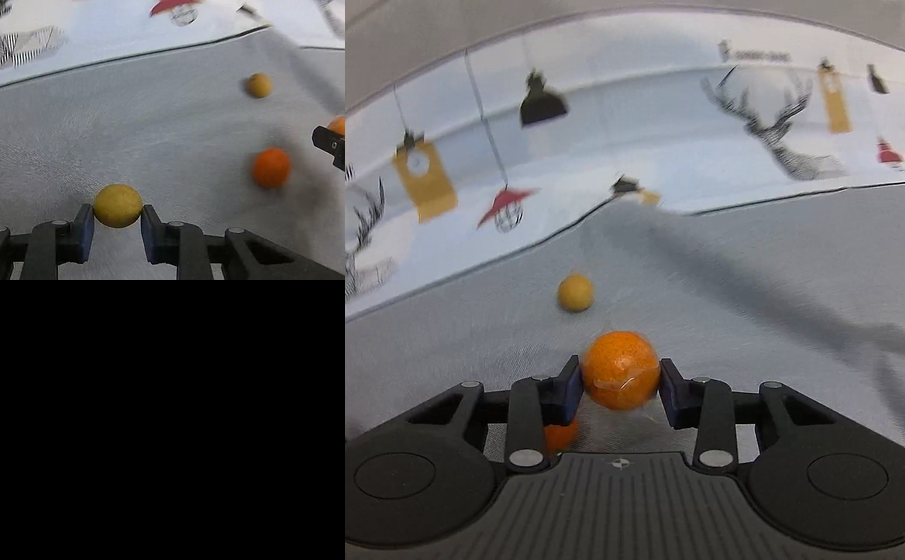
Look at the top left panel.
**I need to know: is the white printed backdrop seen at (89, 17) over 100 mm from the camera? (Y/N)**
Y

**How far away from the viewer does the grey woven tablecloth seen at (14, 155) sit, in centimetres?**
21.3 cm

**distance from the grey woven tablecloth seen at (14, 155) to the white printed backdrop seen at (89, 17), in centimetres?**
20.0 cm

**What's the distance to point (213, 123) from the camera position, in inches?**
10.7 in

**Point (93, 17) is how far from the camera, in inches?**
12.3 in

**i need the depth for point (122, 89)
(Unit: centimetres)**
27.0 cm

